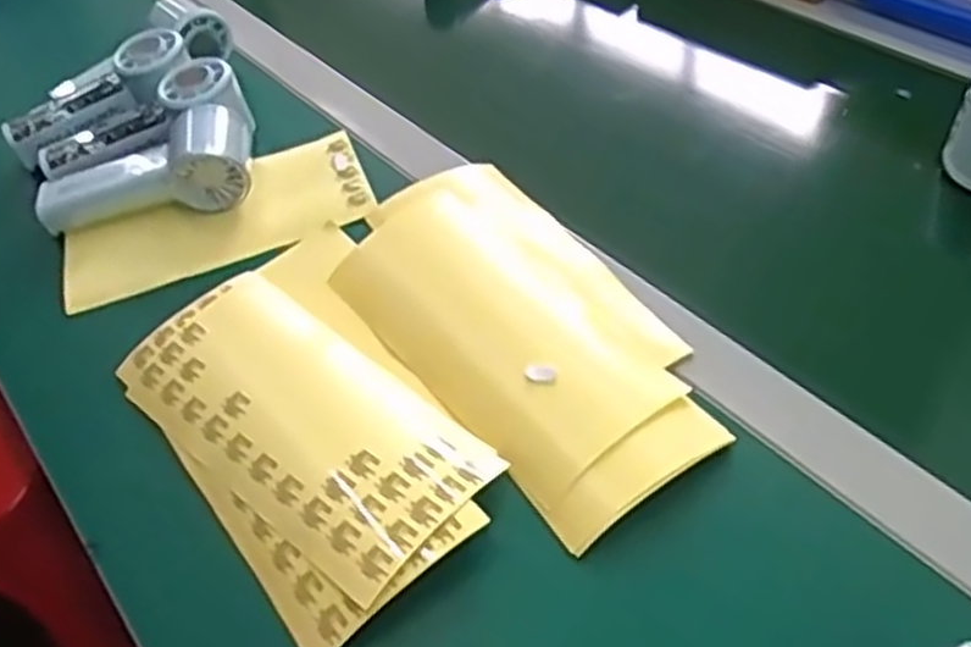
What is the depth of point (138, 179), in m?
0.638
